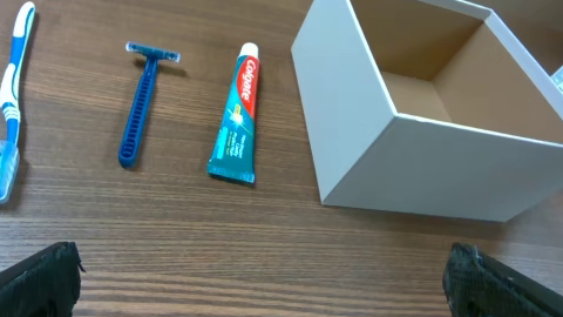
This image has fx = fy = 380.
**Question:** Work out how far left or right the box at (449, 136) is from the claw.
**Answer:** Right by 11.3 centimeters

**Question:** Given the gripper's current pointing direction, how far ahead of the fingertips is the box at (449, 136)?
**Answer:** About 13.5 centimeters

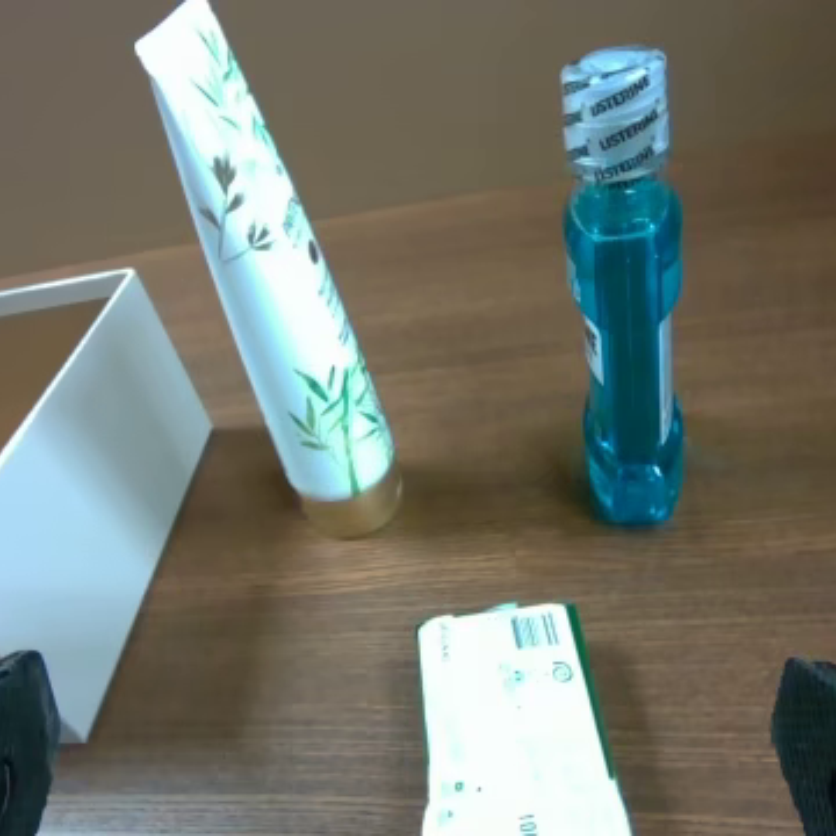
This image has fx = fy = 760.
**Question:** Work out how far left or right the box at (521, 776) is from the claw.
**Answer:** Right by 2.4 centimeters

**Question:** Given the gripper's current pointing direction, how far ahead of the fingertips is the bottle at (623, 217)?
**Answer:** About 17.1 centimeters

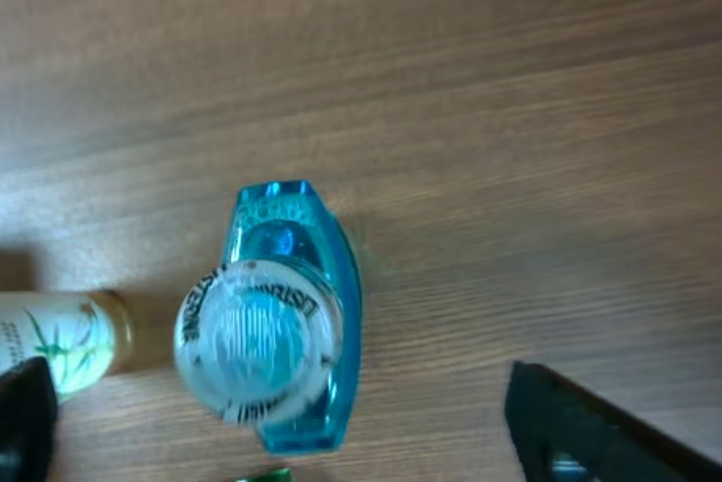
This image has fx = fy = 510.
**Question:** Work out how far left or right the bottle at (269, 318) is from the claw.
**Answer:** Left by 0.4 centimeters

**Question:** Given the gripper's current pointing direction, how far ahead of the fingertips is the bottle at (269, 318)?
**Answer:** About 0.5 centimeters

